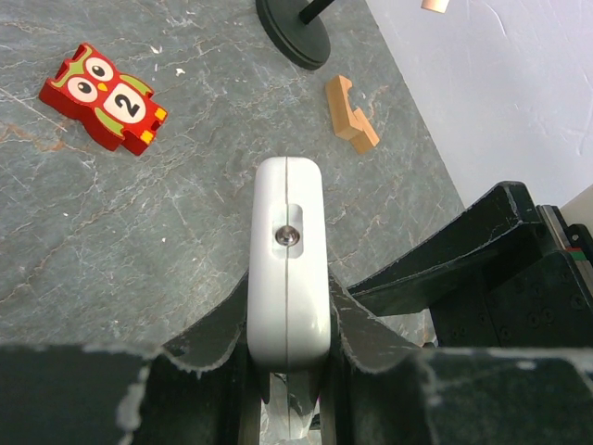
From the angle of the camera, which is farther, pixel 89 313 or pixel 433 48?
pixel 433 48

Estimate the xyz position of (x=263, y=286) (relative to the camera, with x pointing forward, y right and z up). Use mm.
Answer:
(84, -7, -14)

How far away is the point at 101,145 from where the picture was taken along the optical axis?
0.267 metres

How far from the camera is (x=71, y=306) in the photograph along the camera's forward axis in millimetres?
223

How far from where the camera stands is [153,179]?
0.942 feet

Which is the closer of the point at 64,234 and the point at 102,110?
the point at 64,234

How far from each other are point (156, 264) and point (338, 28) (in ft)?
1.615

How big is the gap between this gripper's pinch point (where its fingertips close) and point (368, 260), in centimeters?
30.9

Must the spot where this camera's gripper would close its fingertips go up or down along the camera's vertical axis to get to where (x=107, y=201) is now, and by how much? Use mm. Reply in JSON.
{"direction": "up", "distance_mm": 33}

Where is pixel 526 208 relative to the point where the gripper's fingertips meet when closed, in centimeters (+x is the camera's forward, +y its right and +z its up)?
(0.5, 9.1, 2.5)

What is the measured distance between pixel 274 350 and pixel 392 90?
658mm

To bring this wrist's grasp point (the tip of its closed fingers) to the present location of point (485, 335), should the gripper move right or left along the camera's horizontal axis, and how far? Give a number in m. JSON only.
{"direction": "right", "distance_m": 0.089}

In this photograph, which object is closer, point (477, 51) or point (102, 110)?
point (102, 110)

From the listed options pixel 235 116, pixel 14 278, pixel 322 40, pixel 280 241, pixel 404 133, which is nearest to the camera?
pixel 280 241

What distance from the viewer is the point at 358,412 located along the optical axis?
0.213ft

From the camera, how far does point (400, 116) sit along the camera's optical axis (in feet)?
2.157

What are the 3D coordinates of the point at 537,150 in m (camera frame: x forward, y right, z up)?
(0.675, 0.411, 0.122)

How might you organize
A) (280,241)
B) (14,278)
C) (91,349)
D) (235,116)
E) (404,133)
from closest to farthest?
(91,349), (280,241), (14,278), (235,116), (404,133)

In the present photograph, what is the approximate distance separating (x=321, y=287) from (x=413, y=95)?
0.727 m

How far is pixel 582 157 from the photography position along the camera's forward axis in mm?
641

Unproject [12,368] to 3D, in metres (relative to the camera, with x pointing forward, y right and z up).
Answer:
(0.033, -0.024, -0.012)

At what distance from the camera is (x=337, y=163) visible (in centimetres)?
46.9

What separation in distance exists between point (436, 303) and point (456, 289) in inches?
0.79

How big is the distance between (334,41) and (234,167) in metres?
0.332

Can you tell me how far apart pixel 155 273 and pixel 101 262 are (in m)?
0.035

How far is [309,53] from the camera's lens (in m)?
0.482

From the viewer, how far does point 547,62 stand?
633mm
